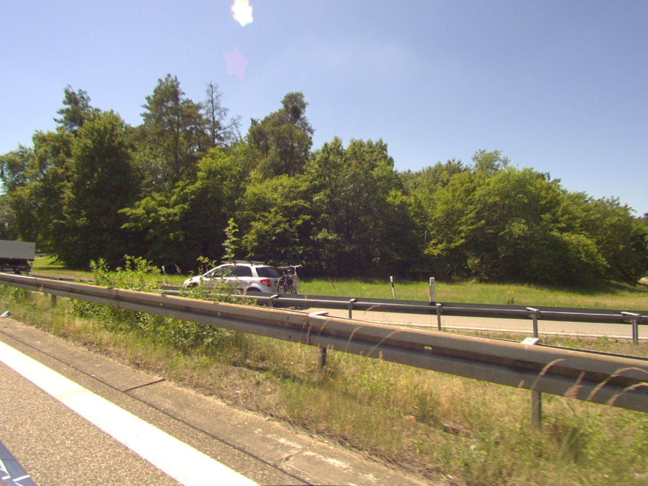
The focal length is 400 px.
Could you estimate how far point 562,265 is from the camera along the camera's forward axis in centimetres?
3421

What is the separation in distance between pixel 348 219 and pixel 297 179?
707 cm

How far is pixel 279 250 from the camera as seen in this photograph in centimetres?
3386

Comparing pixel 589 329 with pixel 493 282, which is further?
pixel 493 282

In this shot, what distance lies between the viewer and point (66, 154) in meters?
39.5

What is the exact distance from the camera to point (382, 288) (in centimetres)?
2745

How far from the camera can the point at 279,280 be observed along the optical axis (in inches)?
556

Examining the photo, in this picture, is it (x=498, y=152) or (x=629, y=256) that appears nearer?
(x=629, y=256)

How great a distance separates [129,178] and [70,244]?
961cm

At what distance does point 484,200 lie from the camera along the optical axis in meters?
35.5

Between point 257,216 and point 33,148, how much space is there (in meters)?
25.8

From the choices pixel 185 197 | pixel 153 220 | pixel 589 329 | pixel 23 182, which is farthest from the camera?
pixel 23 182

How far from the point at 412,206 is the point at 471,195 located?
5.61 m

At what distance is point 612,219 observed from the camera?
126ft

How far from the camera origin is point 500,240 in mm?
41136

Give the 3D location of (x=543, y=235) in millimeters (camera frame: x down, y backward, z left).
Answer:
(-604, -33415, -17750)

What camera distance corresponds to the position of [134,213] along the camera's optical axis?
32.8m

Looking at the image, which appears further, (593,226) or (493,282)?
(593,226)

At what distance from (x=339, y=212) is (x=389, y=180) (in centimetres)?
578

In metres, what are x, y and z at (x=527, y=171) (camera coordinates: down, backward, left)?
(-5.92, -34.97, -17.25)

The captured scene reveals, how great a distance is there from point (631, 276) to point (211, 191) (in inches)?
1888

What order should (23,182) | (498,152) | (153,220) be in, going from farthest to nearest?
(498,152)
(23,182)
(153,220)

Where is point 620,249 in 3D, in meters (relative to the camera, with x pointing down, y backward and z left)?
(0.62, -39.09, -27.88)
